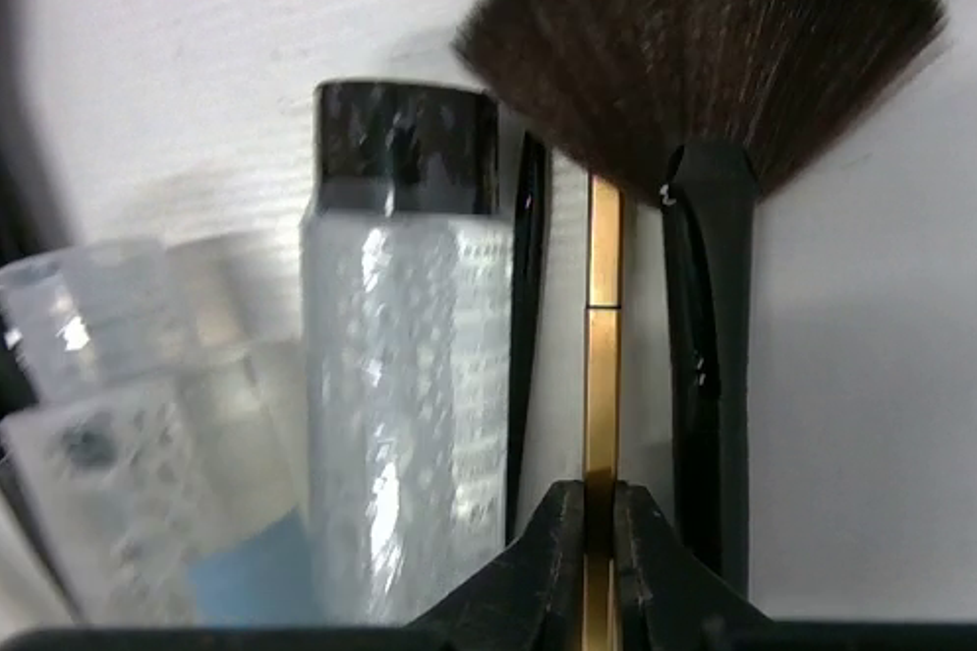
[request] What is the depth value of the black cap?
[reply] around 11.4 cm
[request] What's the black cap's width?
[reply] around 1.9 cm
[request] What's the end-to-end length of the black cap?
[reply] around 2.7 cm
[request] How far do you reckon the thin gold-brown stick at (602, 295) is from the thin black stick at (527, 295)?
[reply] around 1.4 cm
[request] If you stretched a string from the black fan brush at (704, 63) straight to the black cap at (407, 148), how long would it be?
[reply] around 5.0 cm
